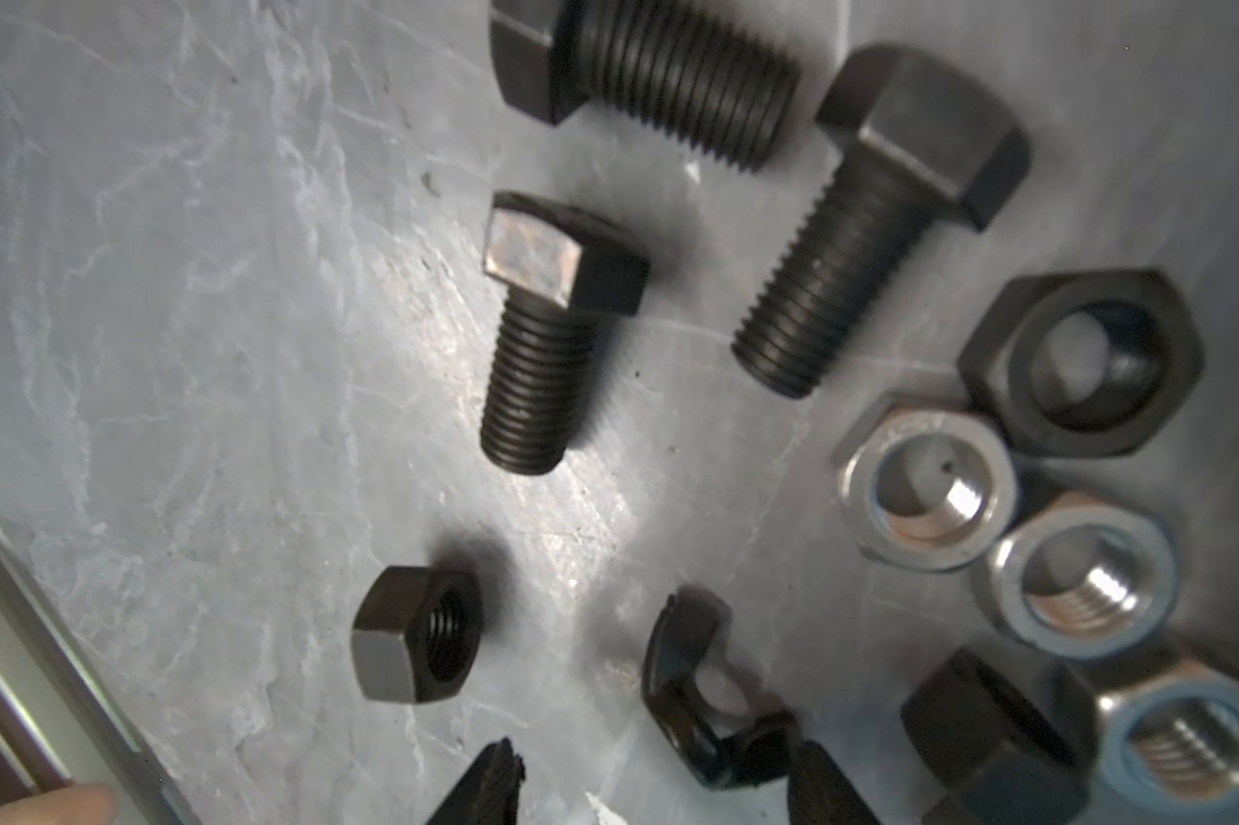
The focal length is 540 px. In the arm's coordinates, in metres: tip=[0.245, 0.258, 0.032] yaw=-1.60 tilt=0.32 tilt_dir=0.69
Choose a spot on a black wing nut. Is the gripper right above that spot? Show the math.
Black wing nut: at (699, 704)
Going straight down, the gripper lands at: (650, 751)
Offset right in the picture ≈ 0.008 m
Offset up in the picture ≈ 0.003 m
Picture right, in the arm's axes = (cos(yaw), sin(yaw)) = (cos(-1.60), sin(-1.60)) = (-0.029, -1.000)
Picture up, in the arm's axes = (-sin(yaw), cos(yaw)) = (1.000, -0.029)
Move = offset right × picture right + offset up × picture up = 0.008 × (-0.029, -1.000) + 0.003 × (1.000, -0.029) = (0.003, -0.008) m
New position = tip + move = (0.245, 0.258) + (0.003, -0.008) = (0.248, 0.250) m
Length of the move = √(0.003² + (-0.008)²) = 0.009 m
Lined up (within 0.02 m)? 0.009 < 0.02, so yes
